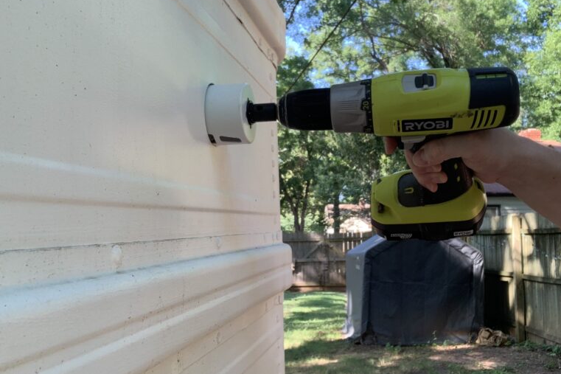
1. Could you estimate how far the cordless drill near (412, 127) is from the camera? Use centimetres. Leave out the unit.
81.4
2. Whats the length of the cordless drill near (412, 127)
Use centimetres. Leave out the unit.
25.3
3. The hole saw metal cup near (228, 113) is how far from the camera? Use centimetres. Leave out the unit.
78.6
